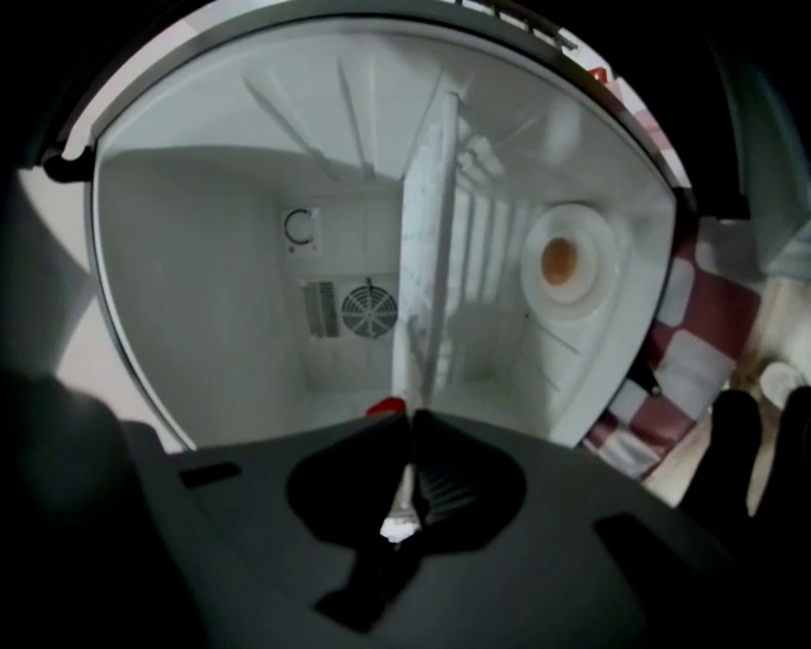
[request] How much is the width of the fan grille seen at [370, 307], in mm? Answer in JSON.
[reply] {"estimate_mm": 79}
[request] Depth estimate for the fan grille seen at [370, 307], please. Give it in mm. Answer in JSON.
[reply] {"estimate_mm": 267}
